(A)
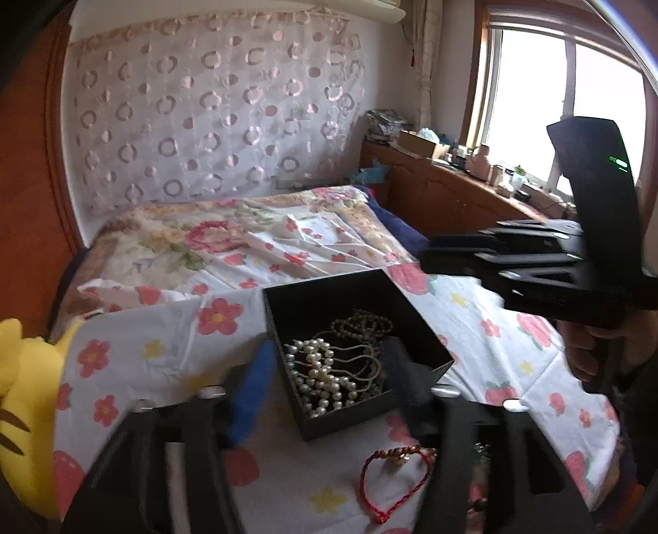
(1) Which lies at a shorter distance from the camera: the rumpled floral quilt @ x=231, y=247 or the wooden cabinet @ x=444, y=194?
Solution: The rumpled floral quilt.
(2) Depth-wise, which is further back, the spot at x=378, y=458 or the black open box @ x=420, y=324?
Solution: The black open box @ x=420, y=324.
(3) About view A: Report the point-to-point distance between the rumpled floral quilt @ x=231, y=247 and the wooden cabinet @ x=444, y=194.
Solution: About 49.8 inches.
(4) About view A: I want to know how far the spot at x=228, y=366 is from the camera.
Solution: About 8.3 inches.
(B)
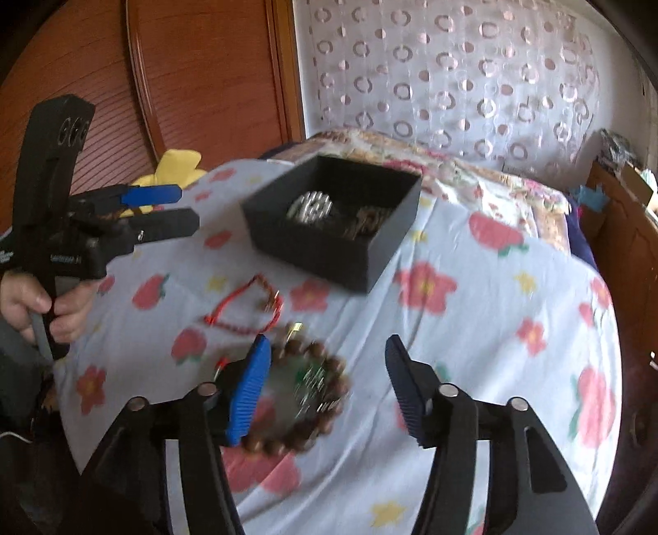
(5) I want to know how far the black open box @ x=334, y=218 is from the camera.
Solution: About 9.5 inches.
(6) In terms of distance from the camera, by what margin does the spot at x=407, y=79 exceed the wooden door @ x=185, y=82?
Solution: About 29.9 inches.
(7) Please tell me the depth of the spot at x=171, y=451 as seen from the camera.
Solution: About 4.6 inches.
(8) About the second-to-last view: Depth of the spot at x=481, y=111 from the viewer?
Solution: About 52.4 inches.
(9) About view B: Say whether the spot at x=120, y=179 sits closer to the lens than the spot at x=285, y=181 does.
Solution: No.
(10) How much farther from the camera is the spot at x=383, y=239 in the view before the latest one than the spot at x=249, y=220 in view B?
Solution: 30.0 inches.
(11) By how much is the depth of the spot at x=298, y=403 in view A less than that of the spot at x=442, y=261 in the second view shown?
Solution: 2.7 inches.
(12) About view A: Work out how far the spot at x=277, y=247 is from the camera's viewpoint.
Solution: About 32.4 inches.
